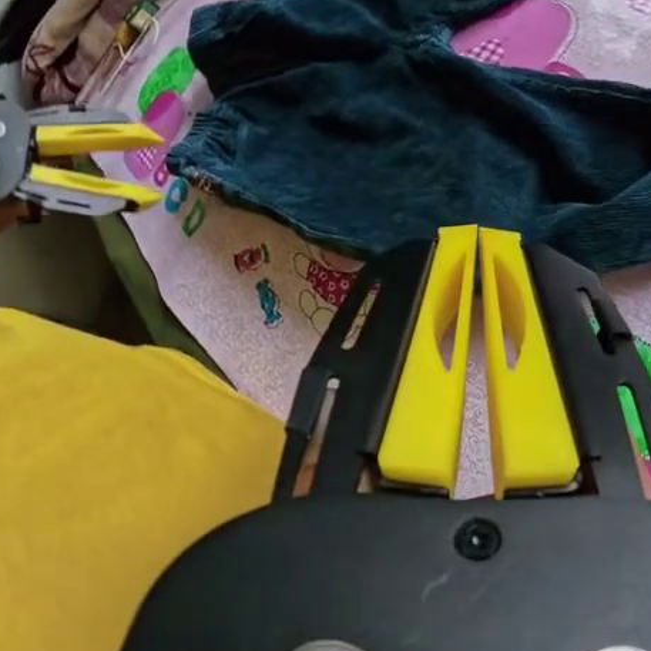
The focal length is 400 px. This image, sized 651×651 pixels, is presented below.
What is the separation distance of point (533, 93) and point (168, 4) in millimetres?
882

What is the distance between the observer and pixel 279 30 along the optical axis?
379 millimetres

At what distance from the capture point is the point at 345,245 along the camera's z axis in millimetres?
347

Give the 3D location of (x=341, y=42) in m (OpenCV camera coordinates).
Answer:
(-0.003, -0.295, 0.361)

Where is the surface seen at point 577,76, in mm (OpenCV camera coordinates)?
(216, -222, 258)

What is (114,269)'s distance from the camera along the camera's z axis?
1.955 ft

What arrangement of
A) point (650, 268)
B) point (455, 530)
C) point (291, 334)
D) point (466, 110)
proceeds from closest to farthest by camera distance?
1. point (455, 530)
2. point (650, 268)
3. point (466, 110)
4. point (291, 334)

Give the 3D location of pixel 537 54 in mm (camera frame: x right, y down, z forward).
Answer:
(189, -255, 279)

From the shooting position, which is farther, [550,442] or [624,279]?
[624,279]

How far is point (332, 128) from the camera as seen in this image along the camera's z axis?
37.2 centimetres

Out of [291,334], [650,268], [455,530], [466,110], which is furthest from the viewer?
[291,334]

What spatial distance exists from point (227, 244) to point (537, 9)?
431mm

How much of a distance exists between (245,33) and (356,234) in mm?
295

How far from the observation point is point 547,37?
0.27 meters

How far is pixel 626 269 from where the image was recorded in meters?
0.24

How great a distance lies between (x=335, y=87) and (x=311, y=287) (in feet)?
0.67

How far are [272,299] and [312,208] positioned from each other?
102 millimetres

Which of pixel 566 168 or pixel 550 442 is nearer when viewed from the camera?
pixel 550 442

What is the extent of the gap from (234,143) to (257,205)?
0.301 ft

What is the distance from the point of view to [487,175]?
284 mm

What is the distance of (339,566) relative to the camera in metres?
0.05

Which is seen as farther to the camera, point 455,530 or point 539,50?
point 539,50

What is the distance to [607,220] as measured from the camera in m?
0.22
